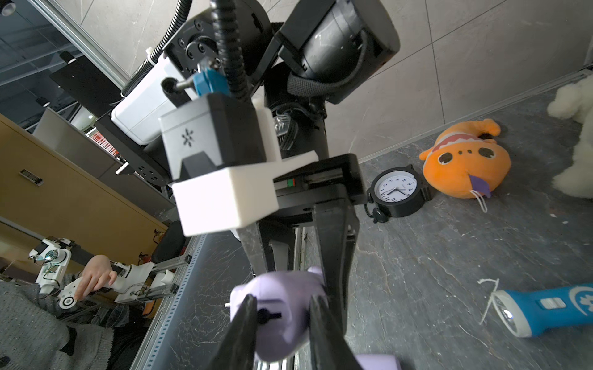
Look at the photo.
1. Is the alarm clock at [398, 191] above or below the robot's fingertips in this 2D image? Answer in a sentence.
The alarm clock at [398, 191] appears above the robot's fingertips in the 2D image.
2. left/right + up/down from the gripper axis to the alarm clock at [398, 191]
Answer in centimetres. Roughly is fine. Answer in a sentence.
Move the gripper 24 cm to the right and 12 cm down.
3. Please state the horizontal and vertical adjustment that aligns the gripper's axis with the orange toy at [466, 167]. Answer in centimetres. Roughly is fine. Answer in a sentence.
Aligning the claw with the orange toy at [466, 167] in the tool frame takes 30 cm to the right and 4 cm down.
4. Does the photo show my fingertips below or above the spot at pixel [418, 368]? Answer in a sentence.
The fingertips appear above the spot at pixel [418, 368] in the photo.
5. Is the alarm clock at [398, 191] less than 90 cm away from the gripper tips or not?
yes
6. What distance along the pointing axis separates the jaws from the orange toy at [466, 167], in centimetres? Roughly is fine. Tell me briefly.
Looks like 26 cm.
